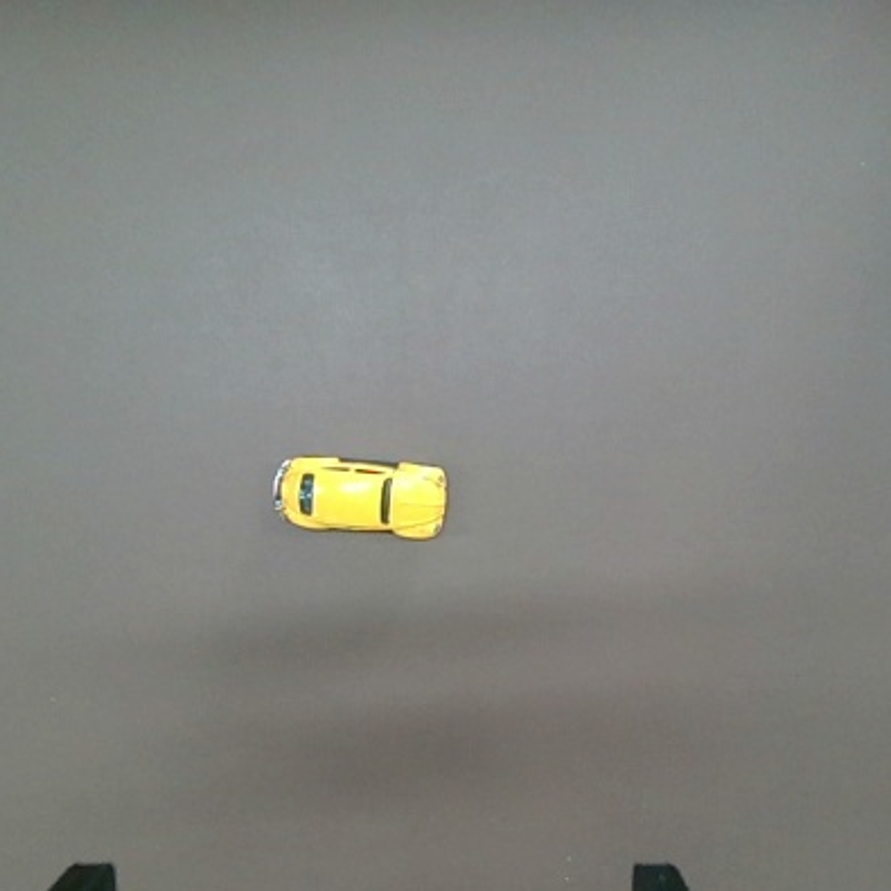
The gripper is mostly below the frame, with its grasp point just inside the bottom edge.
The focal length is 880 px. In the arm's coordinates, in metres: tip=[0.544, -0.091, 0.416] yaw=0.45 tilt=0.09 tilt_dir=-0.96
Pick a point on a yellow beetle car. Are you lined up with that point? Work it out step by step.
Yellow beetle car: pixel (323, 495)
Spot straight below the gripper: (409, 537)
Error right in the picture ≈ -0.053 m
Error up in the picture ≈ 0.030 m
Picture right, in the arm's axes = (cos(yaw), sin(yaw)) = (cos(0.45), sin(0.45)) = (0.900, 0.435)
Picture up, in the arm's axes = (-sin(yaw), cos(yaw)) = (-0.435, 0.900)
Move = error right × picture right + error up × picture up = -0.053 × (0.900, 0.435) + 0.030 × (-0.435, 0.900) = (-0.061, 0.004) m
Goal = tip + move = (0.544, -0.091) + (-0.061, 0.004) = (0.483, -0.087) m
Length of the move = √((-0.061)² + 0.004²) = 0.061 m
Lined up (within 0.02 m)? 0.061 ≥ 0.02, so no
